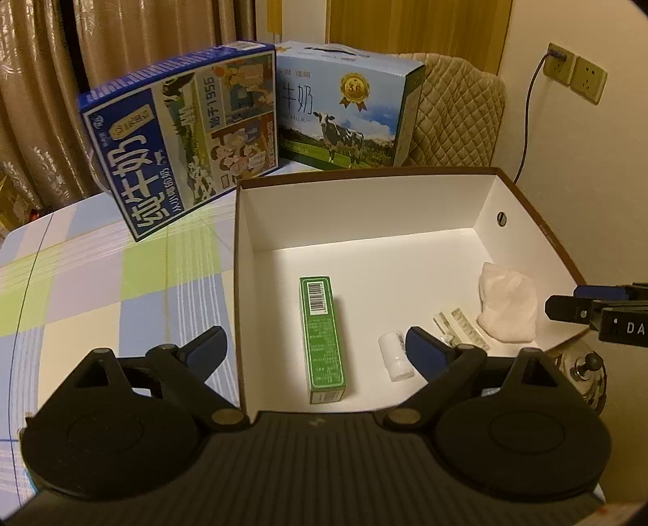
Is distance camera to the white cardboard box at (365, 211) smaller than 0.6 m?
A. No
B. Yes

B.

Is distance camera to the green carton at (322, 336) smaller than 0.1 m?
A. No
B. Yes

A.

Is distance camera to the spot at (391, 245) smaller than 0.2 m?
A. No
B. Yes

A.

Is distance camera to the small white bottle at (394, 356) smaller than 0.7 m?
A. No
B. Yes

B.

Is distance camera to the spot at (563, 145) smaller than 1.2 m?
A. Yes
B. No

A.

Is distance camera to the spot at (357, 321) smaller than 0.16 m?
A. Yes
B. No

B.

